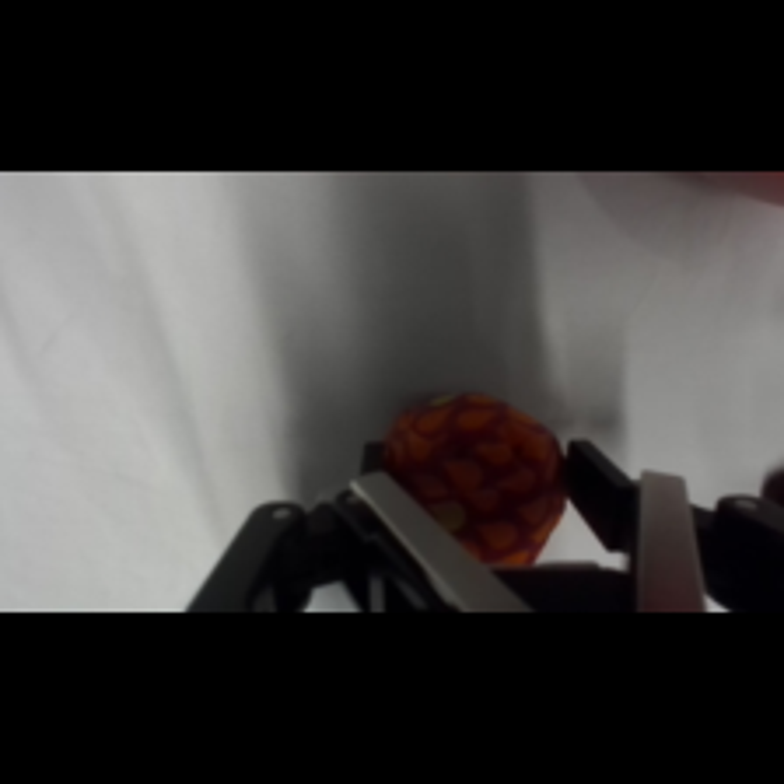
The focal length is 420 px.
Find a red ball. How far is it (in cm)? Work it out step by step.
Location: (477, 477)
Opposite edges: (421, 407), (550, 531)
Size in the image = sqrt((550 - 421)**2 + (531 - 407)**2) = 179 px
Real size ~ 5.8 cm
Depth = focal length * real size / size in the image = 420 * 5.8 / 179 = 13.6 cm
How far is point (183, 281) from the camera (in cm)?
16.2
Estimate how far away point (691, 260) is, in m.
0.16
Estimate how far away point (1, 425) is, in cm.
17.6
